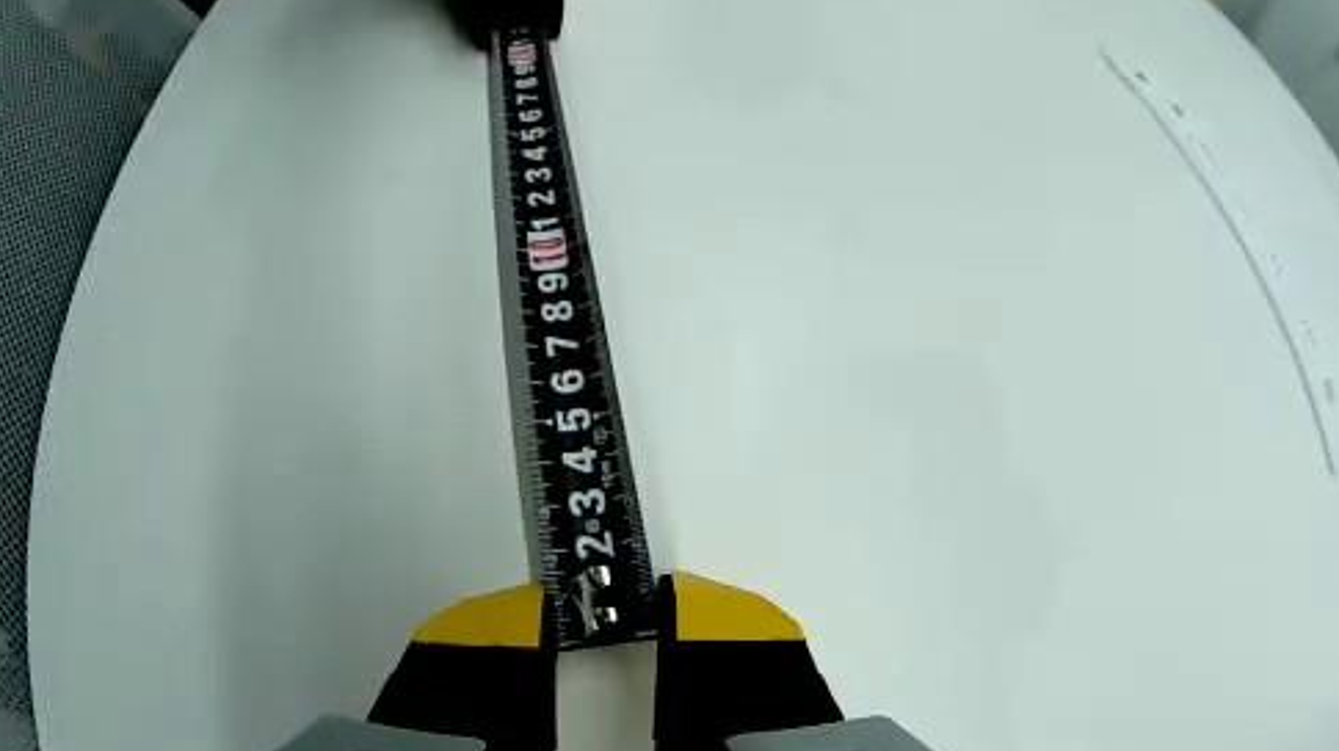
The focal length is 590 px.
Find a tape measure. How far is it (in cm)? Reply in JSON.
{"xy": [578, 481], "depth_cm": 12.5}
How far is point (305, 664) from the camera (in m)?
0.111
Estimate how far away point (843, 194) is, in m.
0.186
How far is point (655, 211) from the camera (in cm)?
18.2
